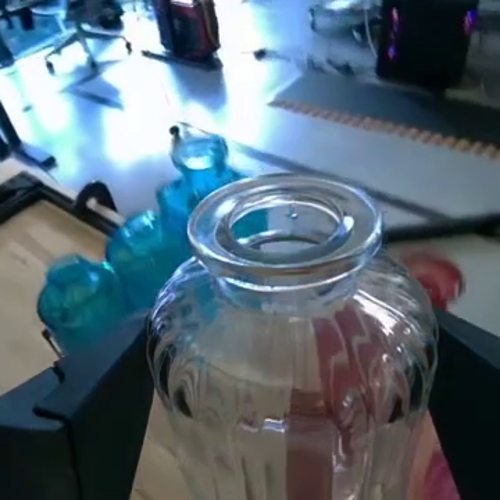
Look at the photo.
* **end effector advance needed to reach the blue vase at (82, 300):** 18.1 cm
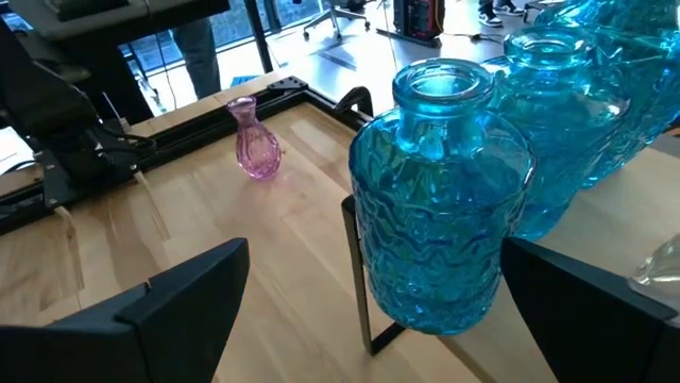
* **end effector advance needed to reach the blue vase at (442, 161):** 0.6 cm
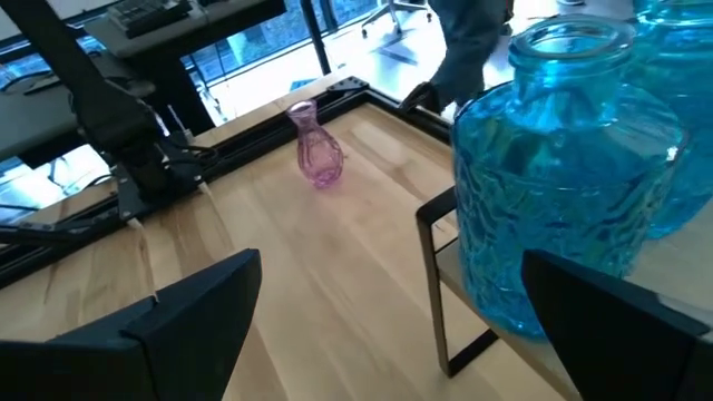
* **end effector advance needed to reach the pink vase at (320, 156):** 35.6 cm
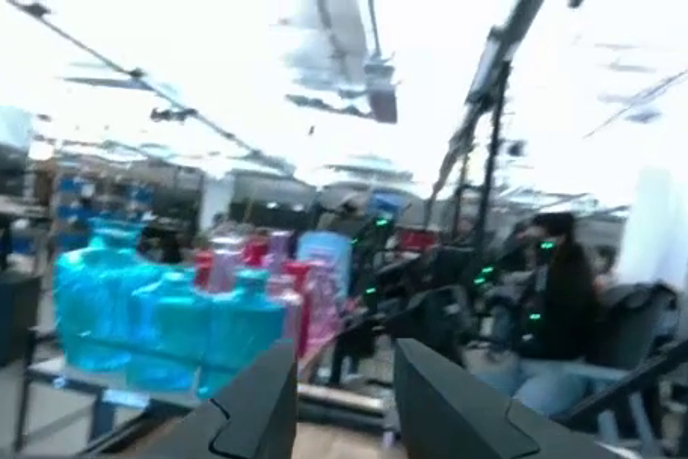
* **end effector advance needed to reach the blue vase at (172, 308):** 26.1 cm
